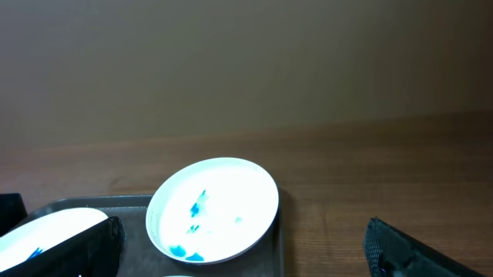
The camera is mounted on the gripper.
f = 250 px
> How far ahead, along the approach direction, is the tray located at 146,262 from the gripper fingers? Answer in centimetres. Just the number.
13.9
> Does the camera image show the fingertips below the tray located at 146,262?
no
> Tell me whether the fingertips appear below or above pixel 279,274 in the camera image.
above
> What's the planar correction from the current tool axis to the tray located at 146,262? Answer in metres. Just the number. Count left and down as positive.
0.119, 0.193
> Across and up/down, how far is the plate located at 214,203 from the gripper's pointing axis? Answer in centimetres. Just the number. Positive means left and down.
4.5, 16.8
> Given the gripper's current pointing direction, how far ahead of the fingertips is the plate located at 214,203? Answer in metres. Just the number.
0.220
